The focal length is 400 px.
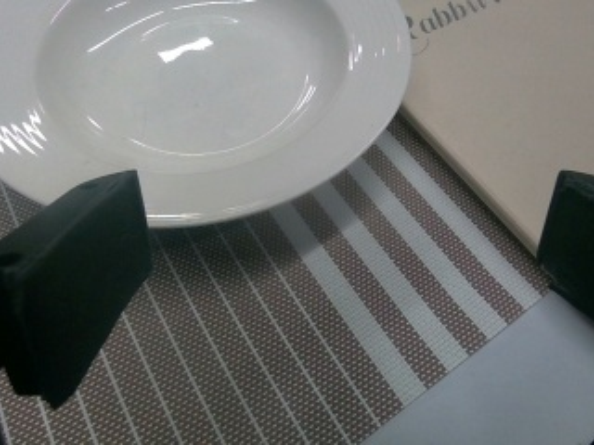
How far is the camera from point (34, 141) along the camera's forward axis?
0.569 feet

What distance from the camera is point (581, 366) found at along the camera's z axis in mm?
158

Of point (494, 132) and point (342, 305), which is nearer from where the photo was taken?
point (342, 305)

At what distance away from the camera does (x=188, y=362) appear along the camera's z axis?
161mm

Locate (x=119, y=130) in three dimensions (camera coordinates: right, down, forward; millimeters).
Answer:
(-88, -46, 204)

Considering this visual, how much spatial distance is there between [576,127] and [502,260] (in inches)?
3.79

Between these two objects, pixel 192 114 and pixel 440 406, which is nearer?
pixel 440 406

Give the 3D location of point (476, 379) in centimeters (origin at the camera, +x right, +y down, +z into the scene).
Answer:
(7.1, 6.3, 15.6)

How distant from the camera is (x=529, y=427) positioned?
14.8 cm

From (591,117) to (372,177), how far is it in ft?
0.429

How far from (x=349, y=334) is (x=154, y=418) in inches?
3.16

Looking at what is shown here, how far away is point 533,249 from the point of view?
0.174 meters

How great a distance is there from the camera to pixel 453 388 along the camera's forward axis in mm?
154

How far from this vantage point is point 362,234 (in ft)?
0.609

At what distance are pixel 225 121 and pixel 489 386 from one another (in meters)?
0.171

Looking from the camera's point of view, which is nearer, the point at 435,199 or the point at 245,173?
the point at 245,173

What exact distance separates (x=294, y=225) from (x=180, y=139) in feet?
0.237

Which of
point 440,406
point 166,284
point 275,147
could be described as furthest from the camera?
point 275,147

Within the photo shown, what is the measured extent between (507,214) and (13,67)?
9.48 inches

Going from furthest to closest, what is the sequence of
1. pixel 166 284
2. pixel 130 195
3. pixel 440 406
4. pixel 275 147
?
pixel 275 147, pixel 166 284, pixel 440 406, pixel 130 195

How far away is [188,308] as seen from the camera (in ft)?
0.559

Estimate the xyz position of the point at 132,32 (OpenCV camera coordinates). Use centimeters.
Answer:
(-9.3, -10.8, 23.2)

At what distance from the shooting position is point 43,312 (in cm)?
6.2
